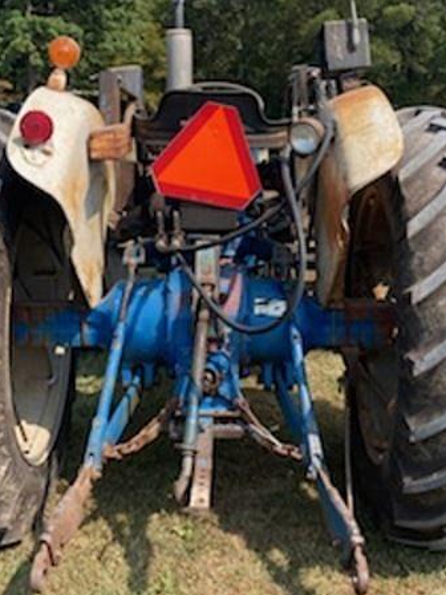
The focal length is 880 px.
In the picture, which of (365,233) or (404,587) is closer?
(404,587)

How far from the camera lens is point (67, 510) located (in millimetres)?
2341

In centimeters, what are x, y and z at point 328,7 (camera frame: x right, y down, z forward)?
(461, -1264, 3755)

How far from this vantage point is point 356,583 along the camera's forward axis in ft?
7.04

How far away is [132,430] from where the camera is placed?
3.90 m

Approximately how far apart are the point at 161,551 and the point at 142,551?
6 centimetres

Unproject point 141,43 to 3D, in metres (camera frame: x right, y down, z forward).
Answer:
(-3.58, -11.11, 37.80)

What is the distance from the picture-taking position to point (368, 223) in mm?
3570

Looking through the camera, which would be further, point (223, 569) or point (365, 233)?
point (365, 233)

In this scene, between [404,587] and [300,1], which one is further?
[300,1]

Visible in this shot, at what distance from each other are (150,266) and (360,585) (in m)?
1.96

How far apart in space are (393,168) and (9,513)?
1.61m

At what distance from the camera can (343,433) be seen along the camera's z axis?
12.6 feet

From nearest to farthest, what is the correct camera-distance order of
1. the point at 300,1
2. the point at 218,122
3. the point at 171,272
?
the point at 218,122 < the point at 171,272 < the point at 300,1

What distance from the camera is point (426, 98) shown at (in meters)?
40.6

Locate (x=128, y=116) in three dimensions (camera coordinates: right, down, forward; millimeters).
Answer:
(-373, -712, 3418)

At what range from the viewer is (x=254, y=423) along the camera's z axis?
9.09ft

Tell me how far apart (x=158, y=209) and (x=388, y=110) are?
1271 mm

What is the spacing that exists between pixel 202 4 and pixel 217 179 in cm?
4170

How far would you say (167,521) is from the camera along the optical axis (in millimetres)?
3116

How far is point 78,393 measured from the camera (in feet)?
14.3

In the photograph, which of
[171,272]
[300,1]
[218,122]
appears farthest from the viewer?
[300,1]

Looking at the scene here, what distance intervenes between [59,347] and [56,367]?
34cm
